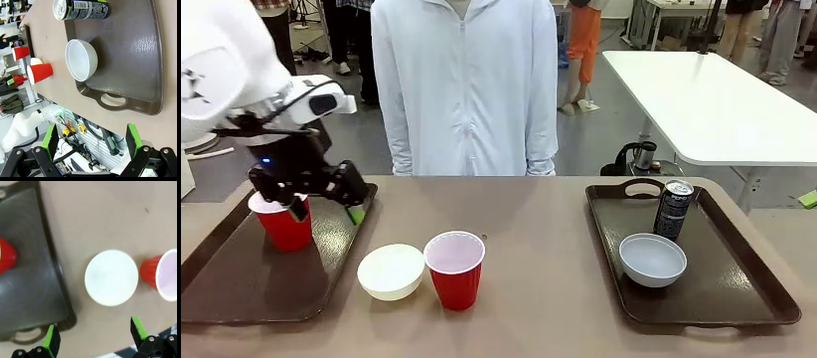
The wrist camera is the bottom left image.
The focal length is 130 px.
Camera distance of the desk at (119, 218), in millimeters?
The desk at (119, 218) sits about 311 mm away.
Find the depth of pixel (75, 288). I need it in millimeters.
The depth is 310 mm.
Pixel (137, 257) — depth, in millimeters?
Somewhere near 318 mm.
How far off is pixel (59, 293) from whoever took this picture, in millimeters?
294 mm, roughly.
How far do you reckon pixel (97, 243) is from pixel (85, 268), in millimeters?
They're about 66 mm apart.
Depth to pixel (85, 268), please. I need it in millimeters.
I'd estimate 310 mm.
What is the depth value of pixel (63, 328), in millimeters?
I'd say 285 mm.
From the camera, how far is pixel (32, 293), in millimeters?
Roughly 290 mm from the viewpoint.
